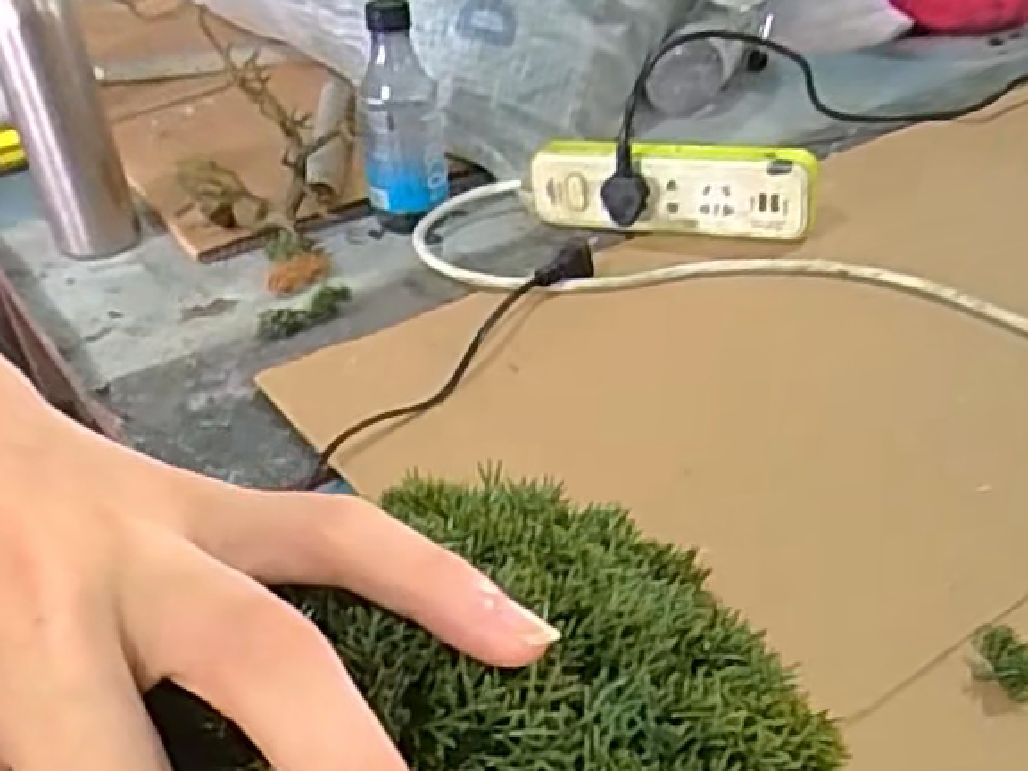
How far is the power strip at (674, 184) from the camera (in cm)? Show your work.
Edge pixels: (528, 180), (814, 195)
Physical size ≈ 19.7 cm
Size in the image = √((814 − 528)² + (195 − 180)²) = 286 px
Focal length ≈ 1110 px
Distance = focal length × physical size ÷ size in the image = 1110 × 19.7 ÷ 286 = 76.5 cm
